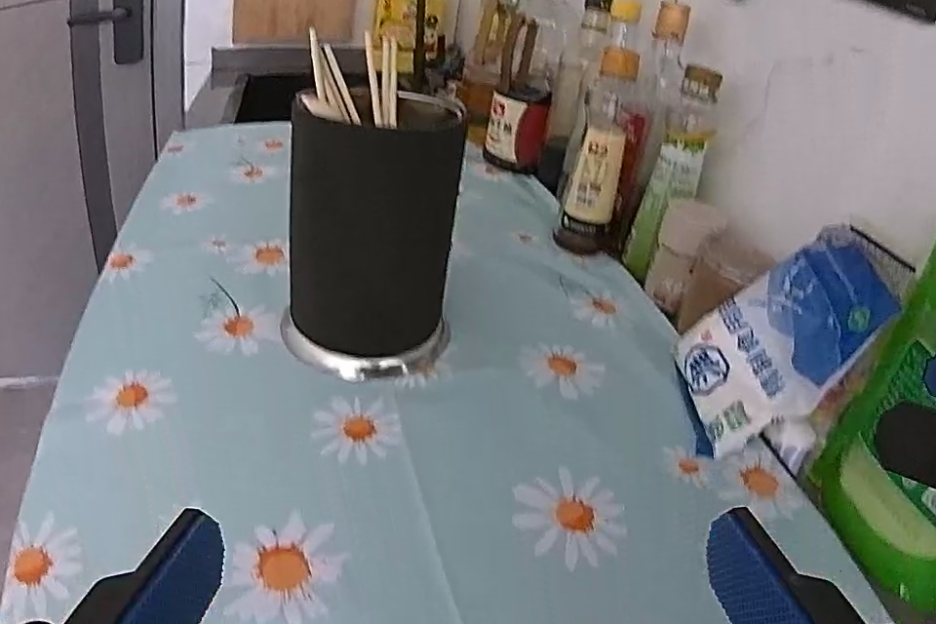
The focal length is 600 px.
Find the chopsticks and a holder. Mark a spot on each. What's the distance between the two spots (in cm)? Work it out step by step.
Chopsticks: at (340, 87), depth ≈ 35.3 cm
Holder: at (372, 228), depth ≈ 33.5 cm
Difference in the image plane ≈ 10.2 cm
Depth difference = 35.3 − 33.5 = 1.8 cm
Total distance = √(difference in the image plane² + depth difference²) = √(10.2² + 1.8²) = 10.4 cm
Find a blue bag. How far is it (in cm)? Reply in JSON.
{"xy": [790, 331], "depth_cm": 37.0}
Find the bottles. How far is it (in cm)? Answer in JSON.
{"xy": [603, 155], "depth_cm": 52.0}
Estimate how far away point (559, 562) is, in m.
0.29
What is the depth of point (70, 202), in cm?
119.1
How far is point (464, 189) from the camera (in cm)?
66.8
